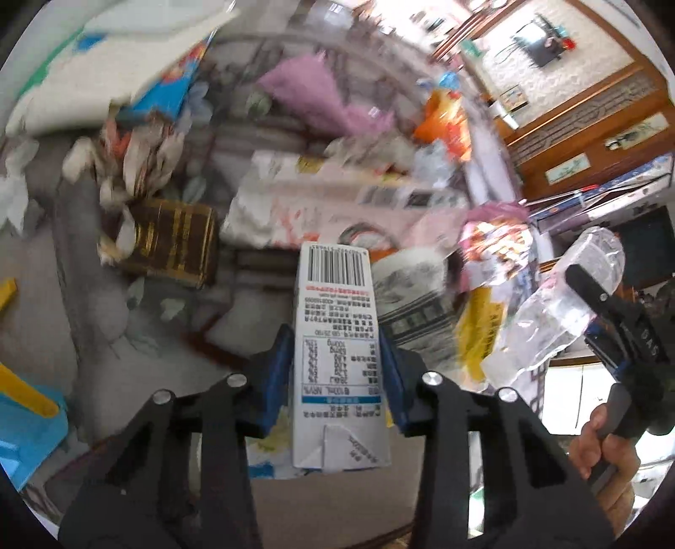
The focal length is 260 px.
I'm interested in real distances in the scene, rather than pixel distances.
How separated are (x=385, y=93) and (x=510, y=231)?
0.893 feet

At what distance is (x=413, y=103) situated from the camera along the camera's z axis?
331 millimetres

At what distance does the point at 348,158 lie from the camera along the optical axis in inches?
7.29

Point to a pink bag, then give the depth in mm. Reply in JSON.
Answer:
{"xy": [321, 97], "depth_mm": 203}

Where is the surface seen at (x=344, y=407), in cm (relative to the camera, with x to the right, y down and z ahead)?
(0.4, 5.6, 9.2)

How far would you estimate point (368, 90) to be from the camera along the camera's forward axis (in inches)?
11.43

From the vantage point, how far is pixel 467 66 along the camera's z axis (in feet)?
6.946

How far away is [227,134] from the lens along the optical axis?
19.1 centimetres

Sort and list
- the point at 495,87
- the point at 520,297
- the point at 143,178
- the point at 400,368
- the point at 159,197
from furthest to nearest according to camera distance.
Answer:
1. the point at 495,87
2. the point at 520,297
3. the point at 159,197
4. the point at 143,178
5. the point at 400,368

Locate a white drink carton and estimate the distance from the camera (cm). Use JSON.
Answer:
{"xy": [336, 304], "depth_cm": 11.8}

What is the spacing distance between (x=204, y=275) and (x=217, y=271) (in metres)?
0.020

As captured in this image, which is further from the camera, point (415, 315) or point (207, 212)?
point (207, 212)

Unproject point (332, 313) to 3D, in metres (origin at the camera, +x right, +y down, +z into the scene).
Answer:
(-0.002, 0.022, 0.115)

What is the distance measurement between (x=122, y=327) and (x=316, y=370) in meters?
0.138

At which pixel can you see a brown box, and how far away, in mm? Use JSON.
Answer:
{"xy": [173, 241], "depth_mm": 138}

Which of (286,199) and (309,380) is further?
(286,199)

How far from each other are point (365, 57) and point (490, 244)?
36.6cm

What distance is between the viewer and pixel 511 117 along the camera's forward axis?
1914mm

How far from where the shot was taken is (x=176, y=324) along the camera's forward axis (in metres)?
0.145

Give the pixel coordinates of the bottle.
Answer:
(557, 317)

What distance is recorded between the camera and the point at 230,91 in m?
0.201
